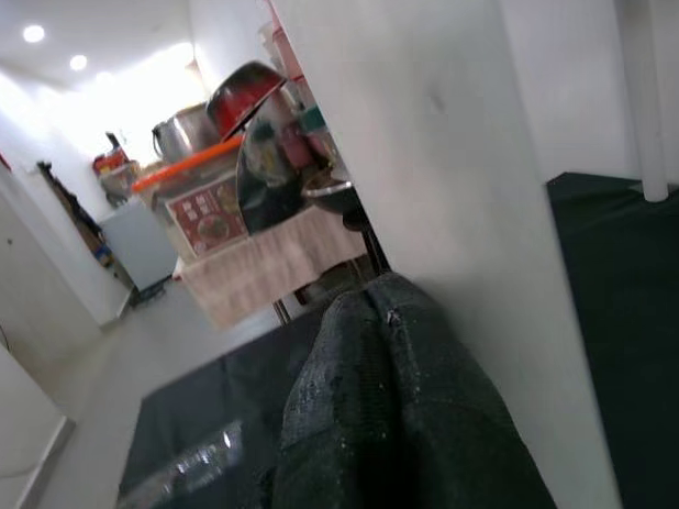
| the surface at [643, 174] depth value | 59 cm |
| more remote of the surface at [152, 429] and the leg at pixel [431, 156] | The surface at [152, 429] |
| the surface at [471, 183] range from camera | 8 cm |
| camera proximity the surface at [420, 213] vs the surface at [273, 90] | The surface at [420, 213] |
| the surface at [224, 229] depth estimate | 114 cm |
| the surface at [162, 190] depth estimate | 108 cm |
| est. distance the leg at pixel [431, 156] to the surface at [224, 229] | 110 cm |
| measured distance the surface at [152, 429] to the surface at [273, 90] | 83 cm |
